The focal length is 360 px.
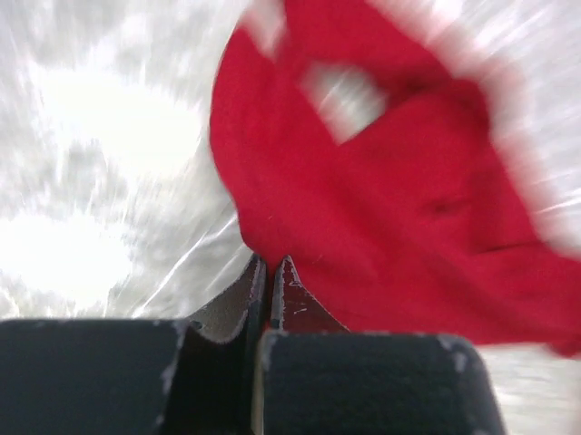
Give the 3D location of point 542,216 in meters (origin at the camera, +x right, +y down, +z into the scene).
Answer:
(0.296, -0.004, 0.411)

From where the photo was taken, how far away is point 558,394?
1.448 ft

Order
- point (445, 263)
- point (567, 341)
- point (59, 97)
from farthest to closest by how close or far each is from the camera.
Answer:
point (567, 341) > point (445, 263) > point (59, 97)

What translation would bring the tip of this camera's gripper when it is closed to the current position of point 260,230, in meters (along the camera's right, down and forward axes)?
(-0.016, -0.009, 0.124)

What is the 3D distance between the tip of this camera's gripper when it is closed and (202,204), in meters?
0.15

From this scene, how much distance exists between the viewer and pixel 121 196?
26.5cm

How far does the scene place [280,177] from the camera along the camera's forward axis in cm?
28.1

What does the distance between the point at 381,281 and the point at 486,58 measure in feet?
0.87

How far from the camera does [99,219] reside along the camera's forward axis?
261 millimetres

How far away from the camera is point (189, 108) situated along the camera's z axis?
277mm

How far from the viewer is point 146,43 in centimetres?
26.4

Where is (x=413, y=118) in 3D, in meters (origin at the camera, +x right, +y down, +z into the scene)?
(0.111, -0.091, 0.315)

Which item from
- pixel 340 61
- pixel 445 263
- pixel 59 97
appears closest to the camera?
pixel 59 97

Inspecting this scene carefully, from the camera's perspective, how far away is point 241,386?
5.7 centimetres

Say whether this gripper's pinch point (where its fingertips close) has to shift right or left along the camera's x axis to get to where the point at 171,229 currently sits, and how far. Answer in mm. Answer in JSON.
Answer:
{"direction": "left", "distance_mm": 87}

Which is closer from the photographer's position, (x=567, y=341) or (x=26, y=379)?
(x=26, y=379)

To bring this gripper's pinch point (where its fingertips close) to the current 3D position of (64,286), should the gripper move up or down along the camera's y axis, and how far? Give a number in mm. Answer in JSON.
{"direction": "down", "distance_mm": 31}

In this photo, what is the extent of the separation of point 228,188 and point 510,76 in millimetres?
335

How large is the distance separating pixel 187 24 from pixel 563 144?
43.5 centimetres

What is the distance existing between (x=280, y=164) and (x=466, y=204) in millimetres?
189

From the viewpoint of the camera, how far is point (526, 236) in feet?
1.17

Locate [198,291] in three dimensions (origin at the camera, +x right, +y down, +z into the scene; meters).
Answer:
(-0.074, 0.058, 0.288)

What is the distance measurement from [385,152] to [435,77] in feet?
0.27

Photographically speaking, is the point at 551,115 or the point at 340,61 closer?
the point at 340,61

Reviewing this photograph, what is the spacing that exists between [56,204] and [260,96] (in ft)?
0.55

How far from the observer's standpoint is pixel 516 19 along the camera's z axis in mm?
383
